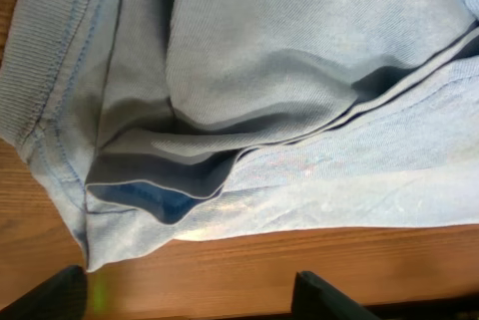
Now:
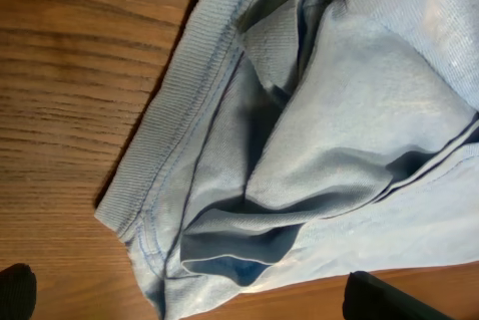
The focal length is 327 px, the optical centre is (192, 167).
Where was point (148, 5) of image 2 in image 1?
out of view
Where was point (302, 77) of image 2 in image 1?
out of view
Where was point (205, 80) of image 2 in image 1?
out of view
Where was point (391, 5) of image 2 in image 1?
out of view
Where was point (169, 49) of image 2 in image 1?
out of view
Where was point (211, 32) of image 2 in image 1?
out of view
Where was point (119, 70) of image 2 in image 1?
out of view
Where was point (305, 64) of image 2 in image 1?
out of view
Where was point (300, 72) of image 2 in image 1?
out of view
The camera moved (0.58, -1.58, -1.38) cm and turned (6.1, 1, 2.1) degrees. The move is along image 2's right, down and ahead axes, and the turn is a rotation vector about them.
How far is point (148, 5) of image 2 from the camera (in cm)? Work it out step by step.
In image 1: out of view, so can't triangulate
Depth by eye ≈ 10.6 cm
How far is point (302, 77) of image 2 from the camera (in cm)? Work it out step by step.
In image 1: out of view, so can't triangulate
Depth by eye ≈ 10.4 cm
